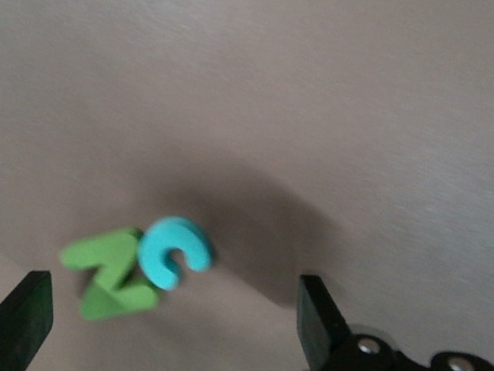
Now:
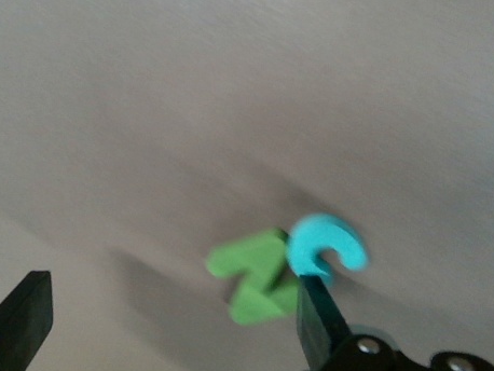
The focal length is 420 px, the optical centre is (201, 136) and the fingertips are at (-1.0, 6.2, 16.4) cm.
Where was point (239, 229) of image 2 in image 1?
[100, 225]
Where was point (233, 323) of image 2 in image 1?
[81, 318]
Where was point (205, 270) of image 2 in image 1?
[61, 263]
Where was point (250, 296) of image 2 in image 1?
[100, 292]
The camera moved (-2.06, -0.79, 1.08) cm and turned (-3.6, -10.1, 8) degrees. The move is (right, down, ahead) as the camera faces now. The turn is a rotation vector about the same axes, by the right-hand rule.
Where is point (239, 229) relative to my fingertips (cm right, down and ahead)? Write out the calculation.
Match in image 1: (100, 225)
Lens distortion: small
Corrected for the turn = (100, 225) rotated by (3.6, 10.1, -8) degrees = (187, 204)
Disparity in x = 187 - 239 = -52 px
Pixels from centre = 187 - 201 = -14 px
Depth = (focal length * move right - pixels from centre * move ahead) / disparity = (420 * (-2.06) - (-14) * 1.08) / (-52) = (-865.2 - (-15.12)) / (-52) = -850.08 / (-52) = 16.3 cm
Right of the camera = (x - centre x) * depth / focal length = (239 - 201) * 16.3 / 420 = 1.5 cm
Down from the camera = (y - centre y) * depth / focal length = (229 - 136) * 16.3 / 420 = 3.6 cm
From the fingertips = (right, down, depth) - fingertips = (1.5, 3.6, 16.3) - (-1.0, 6.2, 16.4) = (2.5, -2.6, -0.1) cm
Would the fingertips close on that exact spot? no
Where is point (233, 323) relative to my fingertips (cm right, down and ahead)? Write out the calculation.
Match in image 1: (81, 318)
Lens distortion: small
Corrected for the turn = (81, 318) rotated by (3.6, 10.1, -8) degrees = (183, 292)
Disparity in x = 183 - 233 = -50 px
Pixels from centre = 183 - 201 = -18 px
Depth = (focal length * move right - pixels from centre * move ahead) / disparity = (420 * (-2.06) - (-18) * 1.08) / (-50) = (-865.2 - (-19.44)) / (-50) = -845.76 / (-50) = 16.9 cm
Right of the camera = (x - centre x) * depth / focal length = (233 - 201) * 16.9 / 420 = 1.3 cm
Down from the camera = (y - centre y) * depth / focal length = (323 - 136) * 16.9 / 420 = 7.5 cm
From the fingertips = (right, down, depth) - fingertips = (1.3, 7.5, 16.9) - (-1.0, 6.2, 16.4) = (2.3, 1.3, 0.5) cm
Would the fingertips close on that exact spot? maybe
